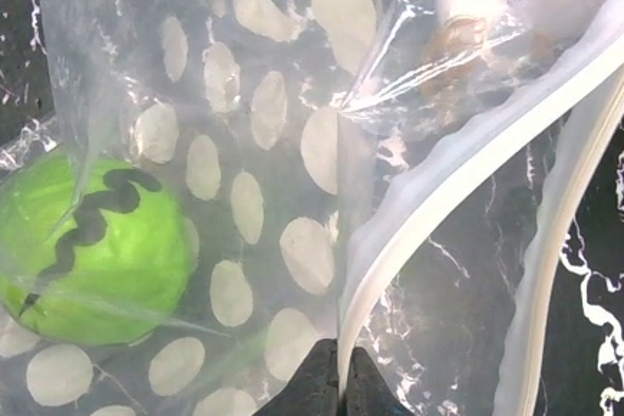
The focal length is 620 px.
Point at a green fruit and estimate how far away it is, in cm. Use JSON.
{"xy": [105, 264], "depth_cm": 26.1}
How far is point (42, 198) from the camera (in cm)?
26.8
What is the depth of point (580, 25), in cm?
12.3
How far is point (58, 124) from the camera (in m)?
0.295
